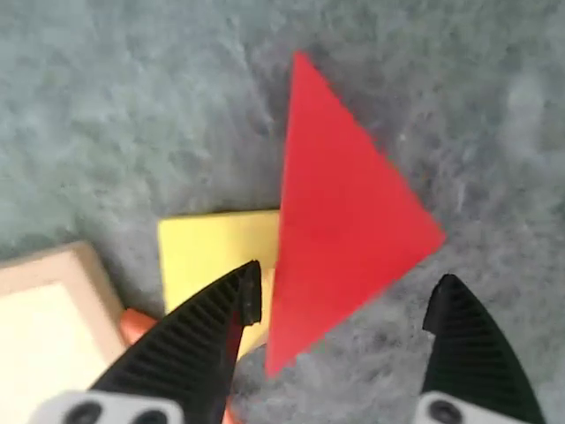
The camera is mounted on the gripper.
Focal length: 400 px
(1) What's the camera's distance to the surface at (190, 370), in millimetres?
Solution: Approximately 85 millimetres.
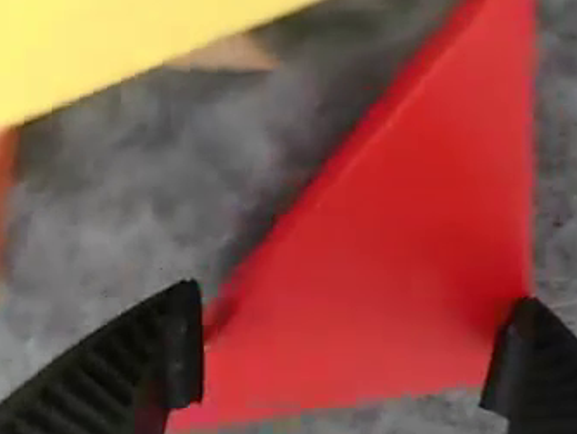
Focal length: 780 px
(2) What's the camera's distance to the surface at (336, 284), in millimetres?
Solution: Approximately 125 millimetres.
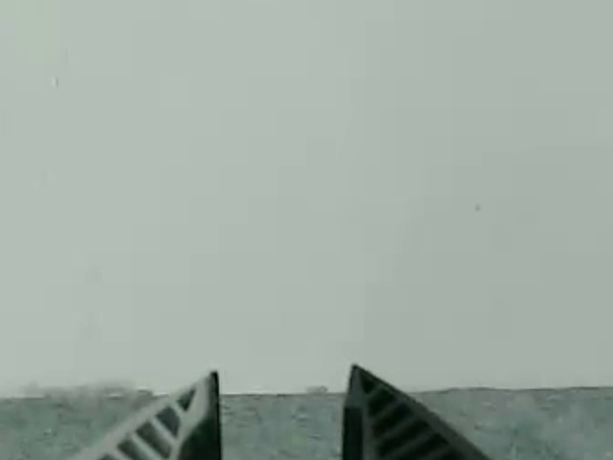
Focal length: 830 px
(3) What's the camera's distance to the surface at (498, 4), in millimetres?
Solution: Approximately 445 millimetres.
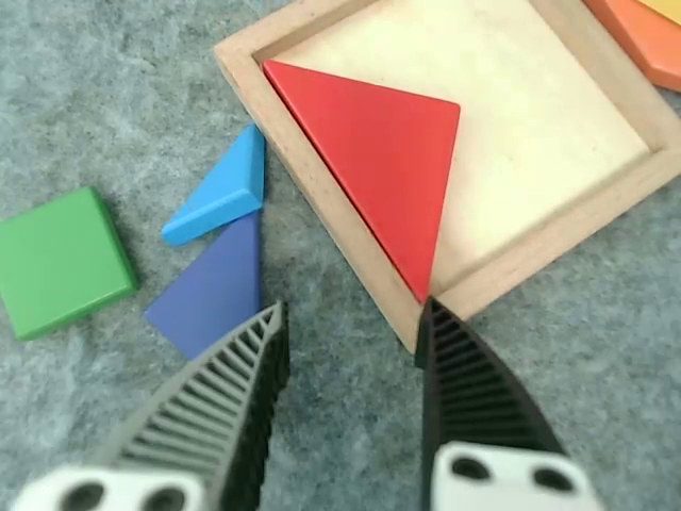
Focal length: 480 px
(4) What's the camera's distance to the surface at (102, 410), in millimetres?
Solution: Approximately 147 millimetres.
